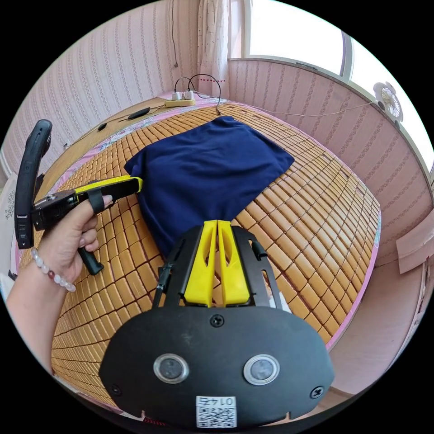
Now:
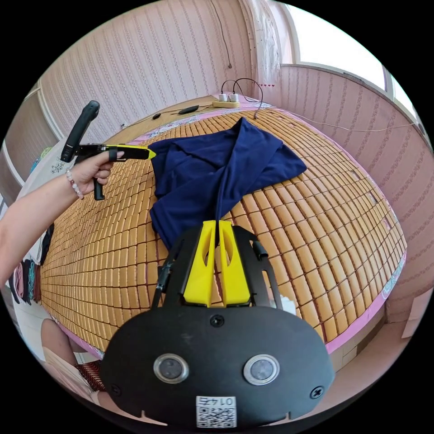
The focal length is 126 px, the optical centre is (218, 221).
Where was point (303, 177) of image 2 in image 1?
[292, 168]
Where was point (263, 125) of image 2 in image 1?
hidden
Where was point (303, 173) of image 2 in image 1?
[291, 165]
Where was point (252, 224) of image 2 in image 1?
[276, 223]
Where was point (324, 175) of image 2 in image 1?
[306, 163]
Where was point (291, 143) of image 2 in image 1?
[267, 137]
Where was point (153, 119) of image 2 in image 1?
[99, 130]
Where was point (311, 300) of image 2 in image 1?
[339, 270]
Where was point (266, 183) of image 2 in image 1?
[270, 180]
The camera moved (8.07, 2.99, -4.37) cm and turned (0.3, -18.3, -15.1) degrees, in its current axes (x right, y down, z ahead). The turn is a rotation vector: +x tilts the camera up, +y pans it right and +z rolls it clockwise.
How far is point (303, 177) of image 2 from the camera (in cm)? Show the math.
Match in image 1: (292, 168)
Lens distortion: too large to triangulate
Depth ≈ 21.2 cm
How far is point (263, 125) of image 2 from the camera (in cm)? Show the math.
Match in image 1: hidden, so can't triangulate
Depth ≈ 35.0 cm
